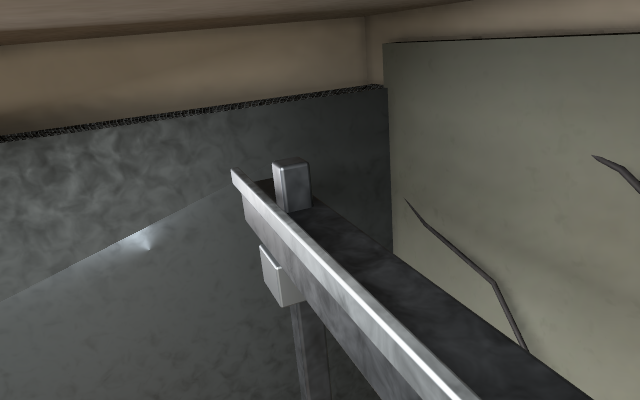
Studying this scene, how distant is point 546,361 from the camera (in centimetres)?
118.0

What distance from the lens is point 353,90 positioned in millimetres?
1632

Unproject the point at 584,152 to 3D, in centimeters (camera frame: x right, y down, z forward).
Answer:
(55.6, -10.0, 95.2)

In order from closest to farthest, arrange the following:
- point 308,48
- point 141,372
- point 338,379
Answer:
point 141,372, point 308,48, point 338,379

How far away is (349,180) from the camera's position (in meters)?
1.663

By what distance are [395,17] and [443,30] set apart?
276 millimetres

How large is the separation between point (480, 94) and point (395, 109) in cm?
43.2

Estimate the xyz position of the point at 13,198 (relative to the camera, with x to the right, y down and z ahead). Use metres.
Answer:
(-0.851, -0.004, 1.258)

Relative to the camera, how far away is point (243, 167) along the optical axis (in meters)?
1.491

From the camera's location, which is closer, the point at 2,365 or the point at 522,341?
the point at 522,341

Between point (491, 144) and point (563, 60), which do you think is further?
point (491, 144)

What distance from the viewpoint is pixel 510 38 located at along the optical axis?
108.5cm

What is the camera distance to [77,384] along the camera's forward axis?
1.480m

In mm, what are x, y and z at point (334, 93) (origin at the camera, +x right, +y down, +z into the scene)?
(51, -375, 1594)

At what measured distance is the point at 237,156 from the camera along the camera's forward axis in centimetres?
147.3

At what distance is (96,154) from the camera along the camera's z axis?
1.308 metres

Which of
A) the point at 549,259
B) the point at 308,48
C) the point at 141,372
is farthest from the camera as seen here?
the point at 308,48

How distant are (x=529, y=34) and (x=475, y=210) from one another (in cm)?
48.6

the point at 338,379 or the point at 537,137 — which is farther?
the point at 338,379

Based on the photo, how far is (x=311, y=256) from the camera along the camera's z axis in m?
0.604

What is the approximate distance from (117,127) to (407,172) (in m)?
0.953

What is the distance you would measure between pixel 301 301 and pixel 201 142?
2.403ft

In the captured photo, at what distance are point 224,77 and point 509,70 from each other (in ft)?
3.253
